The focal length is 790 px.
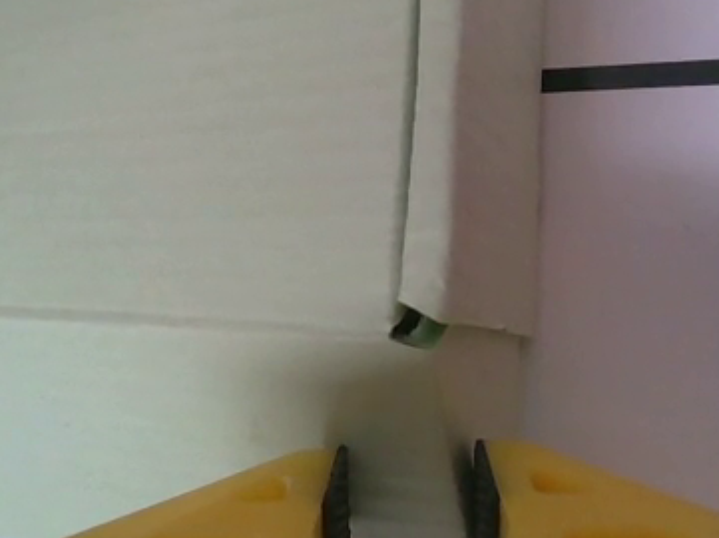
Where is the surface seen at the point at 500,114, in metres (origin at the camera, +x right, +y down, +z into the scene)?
(0.019, -0.021, 0.103)

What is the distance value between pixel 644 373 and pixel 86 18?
96mm

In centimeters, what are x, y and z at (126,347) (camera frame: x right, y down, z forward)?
(-3.0, 1.0, 10.5)

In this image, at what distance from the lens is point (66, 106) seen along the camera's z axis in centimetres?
11.5

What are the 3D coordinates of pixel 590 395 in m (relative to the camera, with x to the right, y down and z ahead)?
(0.033, 0.018, 0.112)

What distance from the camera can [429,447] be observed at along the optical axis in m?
0.093

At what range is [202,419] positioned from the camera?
0.105 m

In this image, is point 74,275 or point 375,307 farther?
point 74,275

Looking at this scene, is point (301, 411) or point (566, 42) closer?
point (301, 411)

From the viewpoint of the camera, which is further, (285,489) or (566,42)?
(566,42)

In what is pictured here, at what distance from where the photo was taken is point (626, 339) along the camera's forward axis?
0.364 ft

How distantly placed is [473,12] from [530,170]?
29 mm

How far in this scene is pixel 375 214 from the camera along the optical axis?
9.0 centimetres

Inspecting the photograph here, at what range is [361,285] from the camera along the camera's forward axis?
0.090 meters

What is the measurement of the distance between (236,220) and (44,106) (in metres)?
0.041

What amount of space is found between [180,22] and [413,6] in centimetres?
3.5

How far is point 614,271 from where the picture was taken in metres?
0.113

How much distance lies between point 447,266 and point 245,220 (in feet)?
0.087

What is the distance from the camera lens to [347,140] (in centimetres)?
9.3

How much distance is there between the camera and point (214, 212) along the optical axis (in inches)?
3.96
